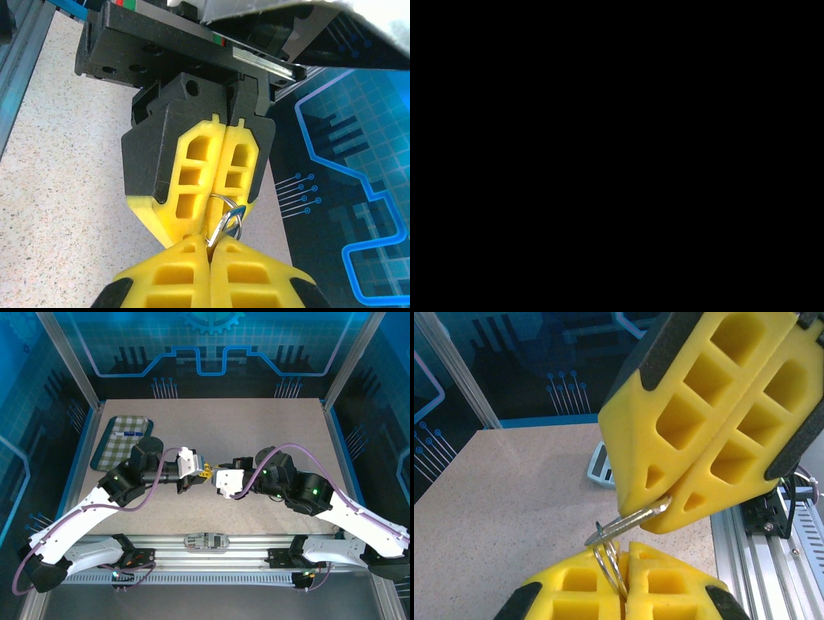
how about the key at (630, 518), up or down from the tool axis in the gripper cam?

up

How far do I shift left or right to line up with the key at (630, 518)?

right: 2mm

